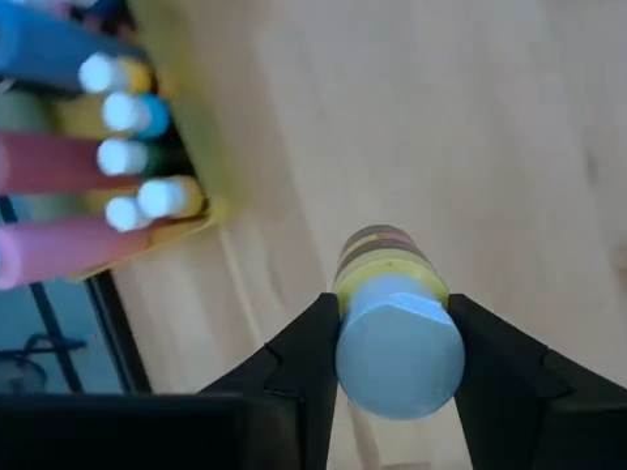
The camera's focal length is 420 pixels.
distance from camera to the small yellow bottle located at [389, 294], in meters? 0.088 m.
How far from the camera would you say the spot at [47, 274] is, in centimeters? 36.0 cm.
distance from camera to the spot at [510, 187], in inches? 12.9 in.
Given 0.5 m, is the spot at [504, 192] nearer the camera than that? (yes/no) Yes.
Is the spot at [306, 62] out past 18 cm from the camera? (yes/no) Yes.
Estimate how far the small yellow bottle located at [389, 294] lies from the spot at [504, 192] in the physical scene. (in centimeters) 28.4 cm.
